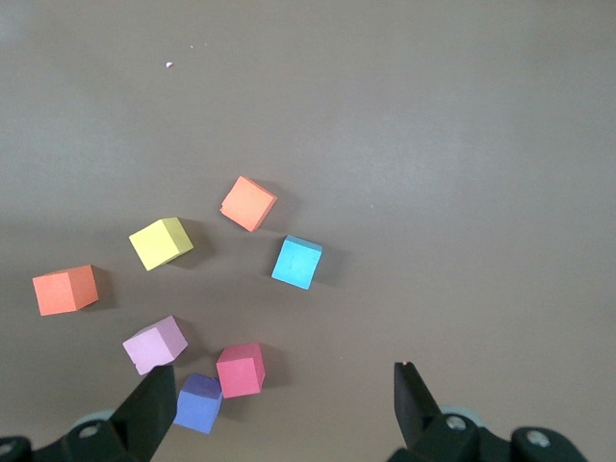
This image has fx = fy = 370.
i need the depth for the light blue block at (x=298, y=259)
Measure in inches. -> 21.9 inches
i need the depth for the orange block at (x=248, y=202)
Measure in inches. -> 21.7 inches
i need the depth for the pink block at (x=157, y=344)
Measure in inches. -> 22.9 inches
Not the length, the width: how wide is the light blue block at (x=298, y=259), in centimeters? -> 5.6 centimeters
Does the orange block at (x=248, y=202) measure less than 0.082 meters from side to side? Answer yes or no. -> yes
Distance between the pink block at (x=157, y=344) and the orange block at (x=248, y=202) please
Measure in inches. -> 10.5 inches
